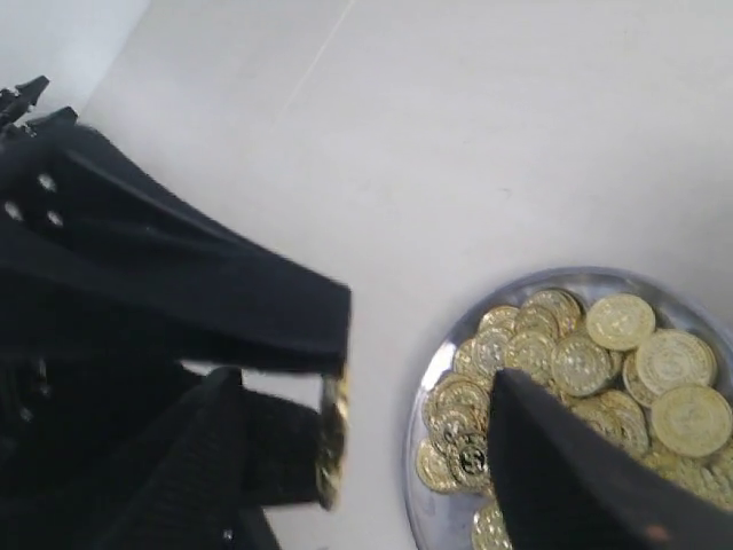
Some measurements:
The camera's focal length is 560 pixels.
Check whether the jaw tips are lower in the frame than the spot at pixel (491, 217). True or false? True.
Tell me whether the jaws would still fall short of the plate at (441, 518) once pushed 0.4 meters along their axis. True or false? False.
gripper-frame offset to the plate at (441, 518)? Move the gripper 0.048 meters to the right, 0.192 meters down and 0.158 meters forward.
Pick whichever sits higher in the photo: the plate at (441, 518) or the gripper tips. In the photo, the gripper tips appear higher than the plate at (441, 518).
